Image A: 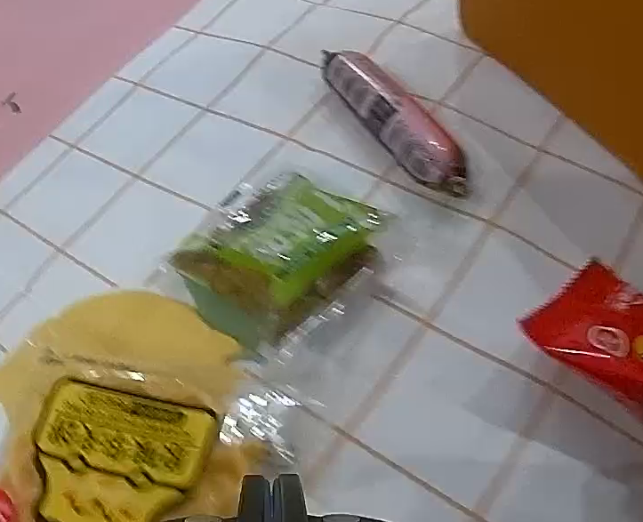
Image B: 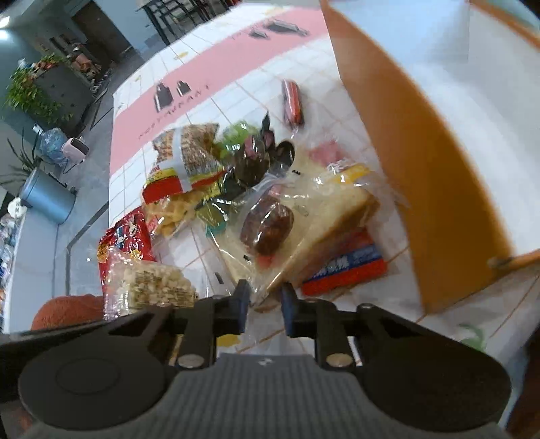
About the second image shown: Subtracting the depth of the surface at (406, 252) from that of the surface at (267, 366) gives -11.0 centimetres.
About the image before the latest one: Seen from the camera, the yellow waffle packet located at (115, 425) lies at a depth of 18.5 centimetres.
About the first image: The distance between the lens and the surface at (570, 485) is 18.5 centimetres.
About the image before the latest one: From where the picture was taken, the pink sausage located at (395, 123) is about 25.6 centimetres away.
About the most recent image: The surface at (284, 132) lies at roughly 26.4 centimetres from the camera.
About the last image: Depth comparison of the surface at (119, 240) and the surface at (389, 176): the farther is the surface at (119, 240).
